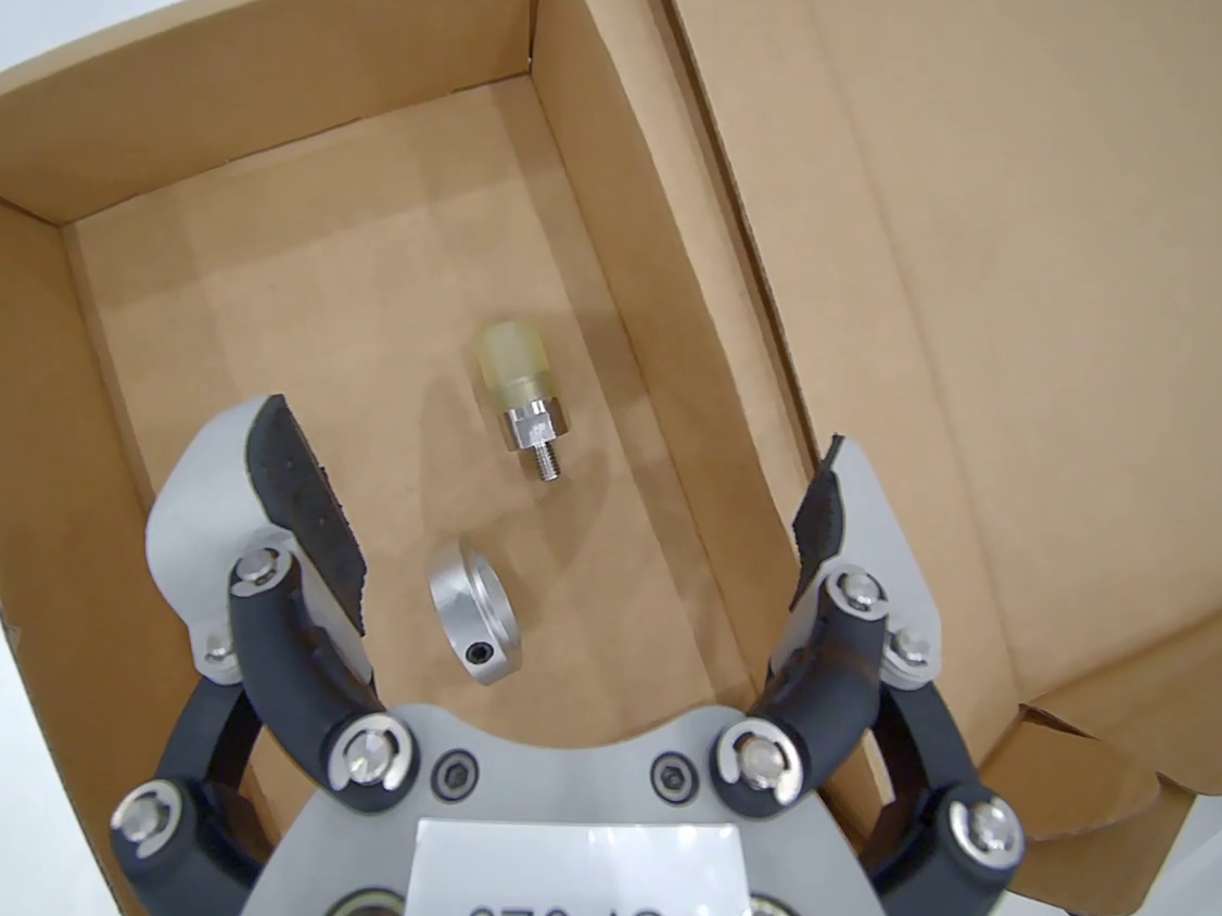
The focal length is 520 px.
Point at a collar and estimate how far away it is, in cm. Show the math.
Location: (473, 606)
Edge pixels: (448, 550), (503, 677)
Span in the image = √((503 - 448)² + (677 - 550)²) = 138 px
Actual span ≈ 4.3 cm
Depth = focal length × actual span / span in the image = 520 × 4.3 / 138 = 16.2 cm
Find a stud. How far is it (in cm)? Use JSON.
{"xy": [522, 396], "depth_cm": 18.6}
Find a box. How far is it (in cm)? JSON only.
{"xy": [29, 288], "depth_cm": 17.1}
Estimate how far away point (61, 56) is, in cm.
13.5
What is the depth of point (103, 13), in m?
0.195
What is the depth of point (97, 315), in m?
0.194
